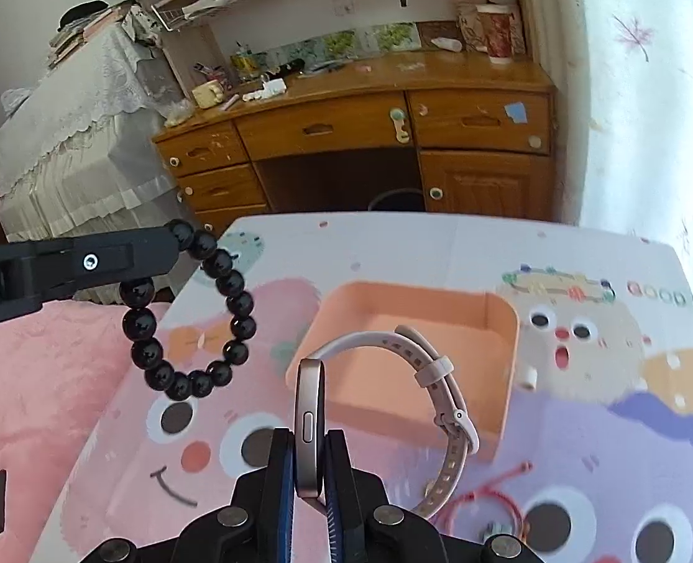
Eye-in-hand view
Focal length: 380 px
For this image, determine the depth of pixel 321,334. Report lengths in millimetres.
352 mm

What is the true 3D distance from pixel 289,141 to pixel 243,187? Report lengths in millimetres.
260 mm

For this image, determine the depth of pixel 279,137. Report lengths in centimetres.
101.9 cm

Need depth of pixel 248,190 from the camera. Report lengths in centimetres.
119.4 cm

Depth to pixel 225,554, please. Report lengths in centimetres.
5.7 cm

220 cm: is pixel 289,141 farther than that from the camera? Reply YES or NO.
NO

